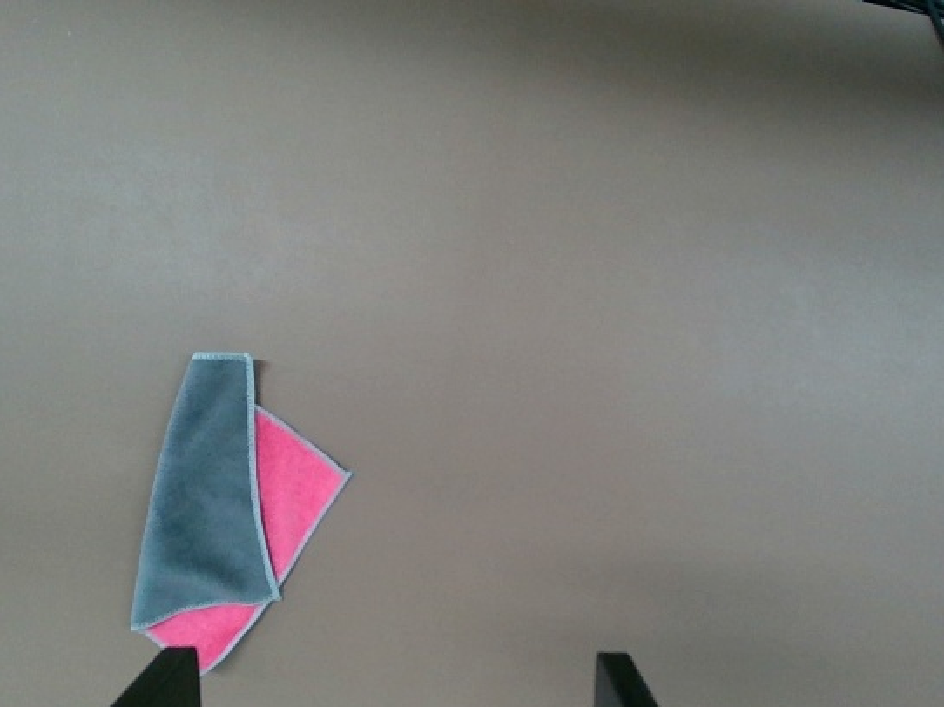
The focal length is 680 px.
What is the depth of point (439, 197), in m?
0.58
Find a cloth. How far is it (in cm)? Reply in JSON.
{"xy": [244, 488], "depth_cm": 60.1}
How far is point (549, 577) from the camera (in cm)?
60.7
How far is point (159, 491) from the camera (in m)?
0.60
